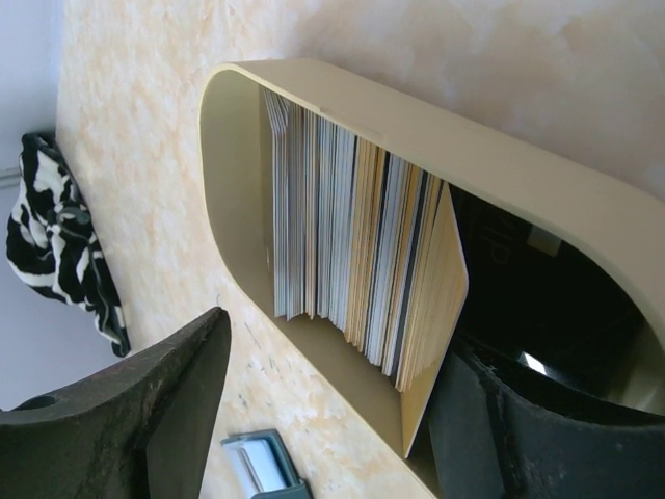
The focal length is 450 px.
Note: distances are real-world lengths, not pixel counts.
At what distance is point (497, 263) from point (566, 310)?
22 millimetres

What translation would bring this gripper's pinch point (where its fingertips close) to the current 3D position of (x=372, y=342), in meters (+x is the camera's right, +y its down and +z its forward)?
(0.018, 0.012, 0.012)

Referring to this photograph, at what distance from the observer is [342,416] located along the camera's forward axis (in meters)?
0.264

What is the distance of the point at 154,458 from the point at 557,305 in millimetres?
104

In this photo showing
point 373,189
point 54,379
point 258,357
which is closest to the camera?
point 373,189

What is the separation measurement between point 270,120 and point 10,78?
2.007 ft

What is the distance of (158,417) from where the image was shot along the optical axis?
0.086 metres

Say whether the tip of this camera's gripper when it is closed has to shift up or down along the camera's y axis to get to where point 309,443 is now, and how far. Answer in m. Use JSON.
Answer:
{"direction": "down", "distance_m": 0.116}

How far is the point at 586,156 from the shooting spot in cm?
11.6

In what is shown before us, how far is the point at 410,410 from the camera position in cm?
14.4

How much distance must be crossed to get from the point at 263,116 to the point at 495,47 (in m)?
0.090

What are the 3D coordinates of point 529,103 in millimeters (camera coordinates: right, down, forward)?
(54, -40, 122)

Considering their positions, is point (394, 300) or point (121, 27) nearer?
point (394, 300)

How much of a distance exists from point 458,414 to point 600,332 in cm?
4.6

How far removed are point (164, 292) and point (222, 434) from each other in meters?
0.172

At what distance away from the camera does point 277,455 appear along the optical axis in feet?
1.169

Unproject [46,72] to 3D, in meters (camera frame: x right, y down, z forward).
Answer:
(-0.387, -0.239, 0.604)

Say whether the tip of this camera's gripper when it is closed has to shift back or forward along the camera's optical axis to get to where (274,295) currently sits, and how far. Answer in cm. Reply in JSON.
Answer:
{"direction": "forward", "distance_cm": 5.0}

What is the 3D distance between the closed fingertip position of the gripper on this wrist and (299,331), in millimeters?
38

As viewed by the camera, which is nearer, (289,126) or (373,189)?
(373,189)

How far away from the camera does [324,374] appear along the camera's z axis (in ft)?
0.564

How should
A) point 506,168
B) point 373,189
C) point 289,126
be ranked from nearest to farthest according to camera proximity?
point 506,168 → point 373,189 → point 289,126

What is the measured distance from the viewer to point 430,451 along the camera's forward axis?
0.145m

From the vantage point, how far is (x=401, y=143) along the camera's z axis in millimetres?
110

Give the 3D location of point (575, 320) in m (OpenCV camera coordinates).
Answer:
(0.064, 0.019, 0.118)

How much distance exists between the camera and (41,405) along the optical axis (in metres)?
0.069

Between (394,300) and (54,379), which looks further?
(54,379)
